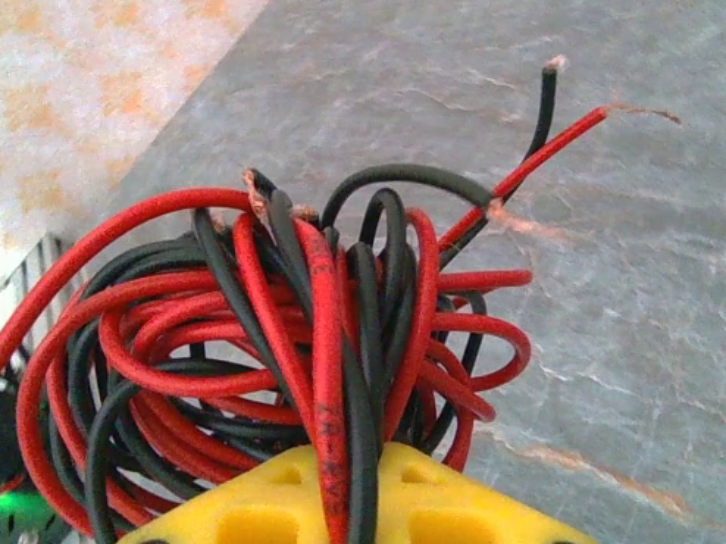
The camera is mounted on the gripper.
Find the depth of the point at x=444, y=24. Answer in a sentence.
Answer:
The point at x=444, y=24 sits about 37.4 cm away.
How much farther off is the point at x=15, y=159 than the point at x=362, y=200? Answer in a sentence.
Answer:
It's 27.6 cm farther away.
From the camera, how far is the point at x=163, y=418? Answer in a sentence.
Answer:
The camera is 10.0 cm from the point at x=163, y=418.
Depth of the point at x=325, y=249 from the viewer? Tell me briefly.
Answer:
About 8.4 cm.
